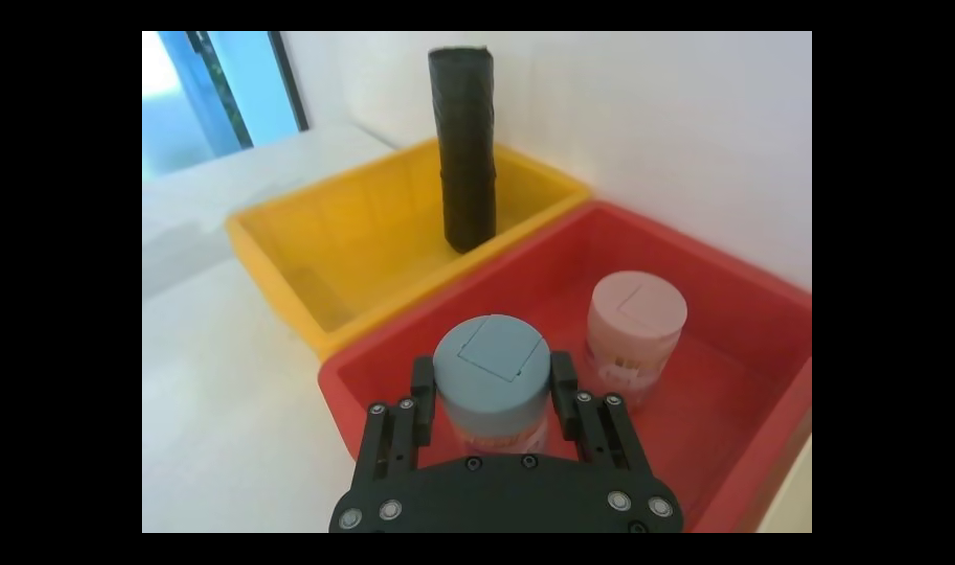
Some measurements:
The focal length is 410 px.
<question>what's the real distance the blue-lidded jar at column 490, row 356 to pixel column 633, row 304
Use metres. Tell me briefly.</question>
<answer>Around 0.096 m.</answer>
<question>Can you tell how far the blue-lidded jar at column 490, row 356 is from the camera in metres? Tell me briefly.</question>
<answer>Estimated at 0.167 m.</answer>
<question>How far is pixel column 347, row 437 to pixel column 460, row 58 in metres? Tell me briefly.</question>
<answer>~0.239 m</answer>
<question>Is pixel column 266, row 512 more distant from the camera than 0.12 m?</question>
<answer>Yes.</answer>
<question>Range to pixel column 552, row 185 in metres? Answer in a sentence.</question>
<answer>It's 0.344 m away.</answer>
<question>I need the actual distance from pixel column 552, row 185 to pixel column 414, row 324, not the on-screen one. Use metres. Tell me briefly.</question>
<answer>0.181 m</answer>
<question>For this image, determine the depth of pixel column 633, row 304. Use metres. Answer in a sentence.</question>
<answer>The depth is 0.219 m.</answer>
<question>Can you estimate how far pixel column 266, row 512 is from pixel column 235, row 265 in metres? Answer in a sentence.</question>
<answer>The distance is about 0.236 m.</answer>
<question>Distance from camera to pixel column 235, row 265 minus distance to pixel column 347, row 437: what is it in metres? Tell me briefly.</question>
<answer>0.195 m behind.</answer>
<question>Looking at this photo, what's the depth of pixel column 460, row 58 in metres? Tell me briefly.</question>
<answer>Maybe 0.270 m.</answer>
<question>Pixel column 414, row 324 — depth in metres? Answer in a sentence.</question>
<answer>That's 0.235 m.</answer>
